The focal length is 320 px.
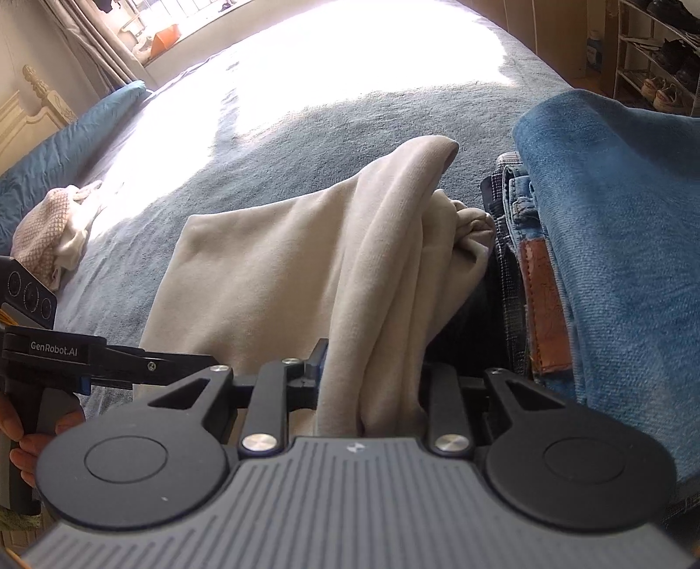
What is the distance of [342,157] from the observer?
1.179 ft

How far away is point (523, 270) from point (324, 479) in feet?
0.46

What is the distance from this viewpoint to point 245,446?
5.6 centimetres

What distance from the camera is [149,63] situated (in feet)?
5.11

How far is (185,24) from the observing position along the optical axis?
1.58 m

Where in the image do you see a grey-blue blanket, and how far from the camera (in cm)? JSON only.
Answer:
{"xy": [271, 145], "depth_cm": 43.5}

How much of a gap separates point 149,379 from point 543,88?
0.52 m

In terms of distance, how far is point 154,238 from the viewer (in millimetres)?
436

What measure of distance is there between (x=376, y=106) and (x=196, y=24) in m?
2.32

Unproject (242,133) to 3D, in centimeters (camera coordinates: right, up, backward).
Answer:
(-18.8, 23.5, -49.6)

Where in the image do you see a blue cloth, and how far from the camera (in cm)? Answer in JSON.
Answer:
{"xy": [621, 245], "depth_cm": 7.8}

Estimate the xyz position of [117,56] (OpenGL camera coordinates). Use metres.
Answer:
(-1.478, 1.352, -1.298)

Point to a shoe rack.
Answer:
[656, 65]

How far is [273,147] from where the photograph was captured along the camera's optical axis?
42.9cm

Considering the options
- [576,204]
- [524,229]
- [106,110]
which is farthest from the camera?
[106,110]

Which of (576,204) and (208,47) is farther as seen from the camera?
(208,47)

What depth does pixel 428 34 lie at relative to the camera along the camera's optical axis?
0.49 metres

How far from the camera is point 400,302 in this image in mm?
96

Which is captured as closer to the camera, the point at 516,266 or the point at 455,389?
the point at 455,389
